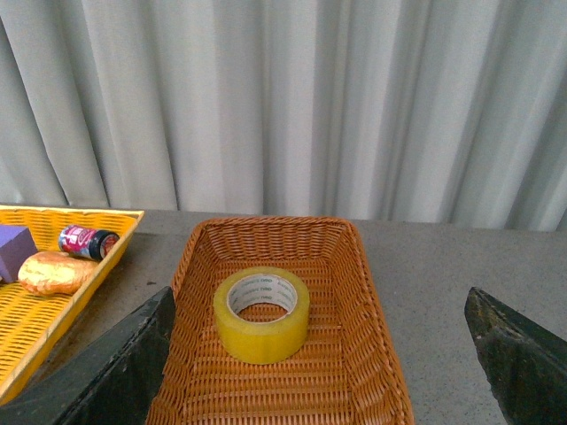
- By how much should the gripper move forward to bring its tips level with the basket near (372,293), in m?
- Looks like 0.231 m.
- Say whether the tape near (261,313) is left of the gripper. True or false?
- true
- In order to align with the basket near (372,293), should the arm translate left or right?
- I'm going with right.
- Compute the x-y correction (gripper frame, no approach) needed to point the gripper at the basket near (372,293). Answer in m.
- It's 0.093 m right and 0.209 m down.
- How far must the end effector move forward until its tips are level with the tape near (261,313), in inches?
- Something like 10.1 in.
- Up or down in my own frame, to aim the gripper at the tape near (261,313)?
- Move down.
